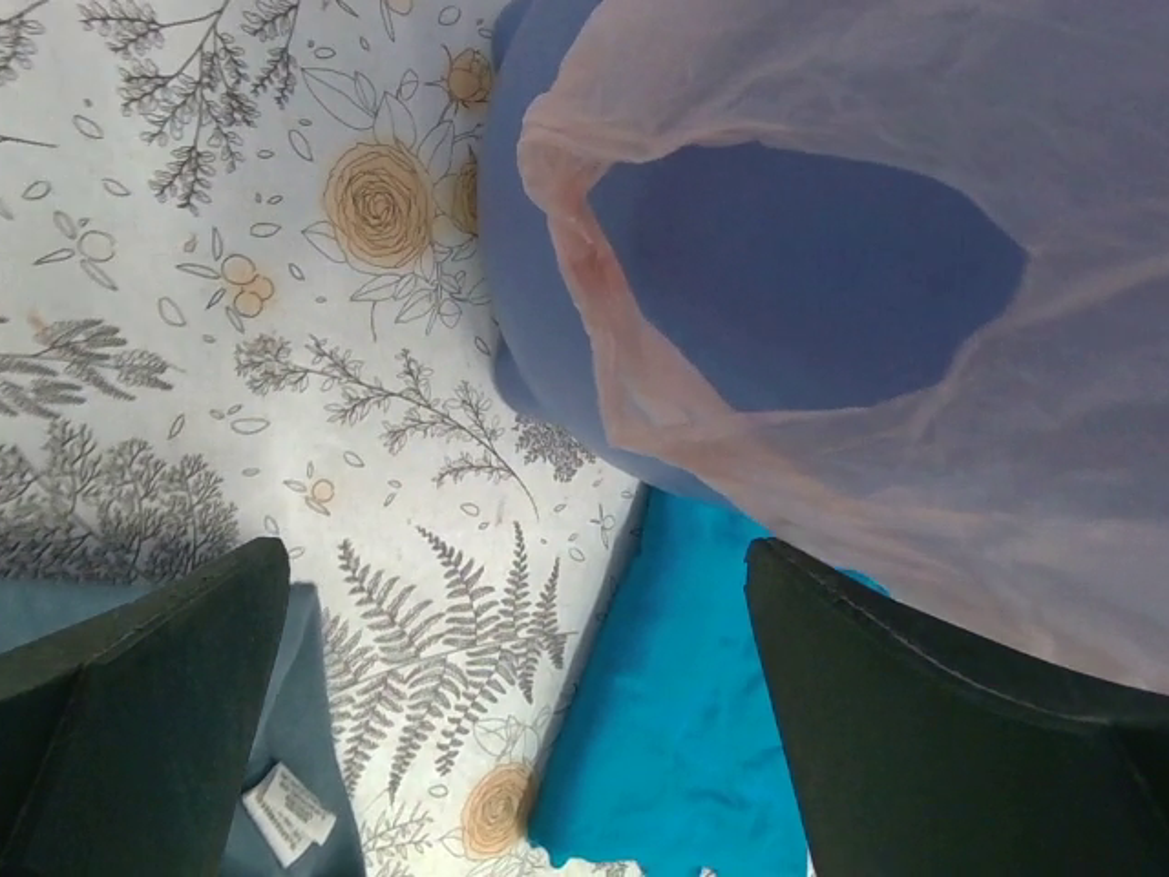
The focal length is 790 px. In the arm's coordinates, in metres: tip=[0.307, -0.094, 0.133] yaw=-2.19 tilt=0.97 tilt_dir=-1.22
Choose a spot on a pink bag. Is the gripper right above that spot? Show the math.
Pink bag: at (1062, 494)
Spot straight below the gripper: (277, 469)
Offset right in the picture ≈ 0.041 m
Offset up in the picture ≈ 0.017 m, ignoring height (the point only appears below the landing spot because of the viewpoint)
Picture right, in the arm's axes = (cos(yaw), sin(yaw)) = (cos(-2.19), sin(-2.19)) = (-0.580, -0.814)
Picture up, in the arm's axes = (-sin(yaw), cos(yaw)) = (0.814, -0.580)
Move = offset right × picture right + offset up × picture up = 0.041 × (-0.580, -0.814) + 0.017 × (0.814, -0.580) = (-0.010, -0.043) m
Target = tip + move = (0.307, -0.094) + (-0.010, -0.043) = (0.297, -0.137) m
Distance to move = √((-0.010)² + (-0.043)²) = 0.044 m
Lined up (within 0.02 m)? 0.044 ≥ 0.02, so no
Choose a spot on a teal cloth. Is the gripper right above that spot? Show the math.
Teal cloth: at (665, 793)
Spot straight below the gripper: (277, 469)
Offset right in the picture ≈ 0.168 m
Offset up in the picture ≈ -0.162 m
Picture right, in the arm's axes = (cos(yaw), sin(yaw)) = (cos(-2.19), sin(-2.19)) = (-0.580, -0.814)
Picture up, in the arm's axes = (-sin(yaw), cos(yaw)) = (0.814, -0.580)
Move = offset right × picture right + offset up × picture up = 0.168 × (-0.580, -0.814) + (-0.162) × (0.814, -0.580) = (-0.229, -0.043) m
Target = tip + move = (0.307, -0.094) + (-0.229, -0.043) = (0.078, -0.137) m
Distance to move = √((-0.229)² + (-0.043)²) = 0.233 m
Lined up (within 0.02 m)? 0.233 ≥ 0.02, so no
